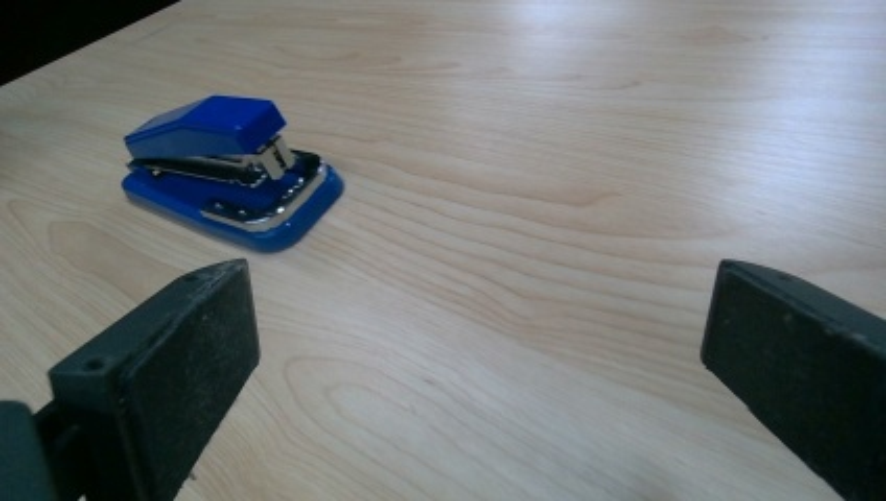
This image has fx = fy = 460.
- length the blue plastic stapler please
Report lengths in inches.
- I'd say 4.2 inches.
- what is distance of the blue plastic stapler to the camera
Report lengths in inches.
- The depth is 8.6 inches.
